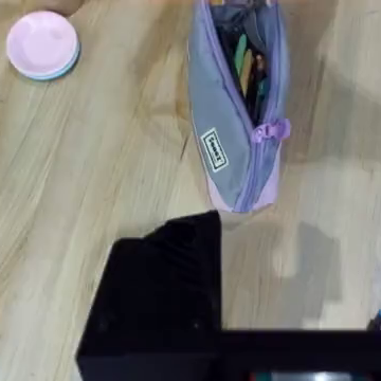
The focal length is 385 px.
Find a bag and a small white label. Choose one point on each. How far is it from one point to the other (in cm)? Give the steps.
Bag: at (233, 118), depth ≈ 34.6 cm
Small white label: at (214, 149), depth ≈ 36.3 cm
Difference across the image ≈ 3.2 cm
Depth difference = 36.3 - 34.6 = 1.7 cm
Straight-line distance = sqrt(difference across the image^2 + depth difference^2) = sqrt(3.2^2 + 1.7^2) = 3.6 cm
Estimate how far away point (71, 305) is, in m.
0.399
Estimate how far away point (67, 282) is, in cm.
40.4
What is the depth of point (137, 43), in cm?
45.6
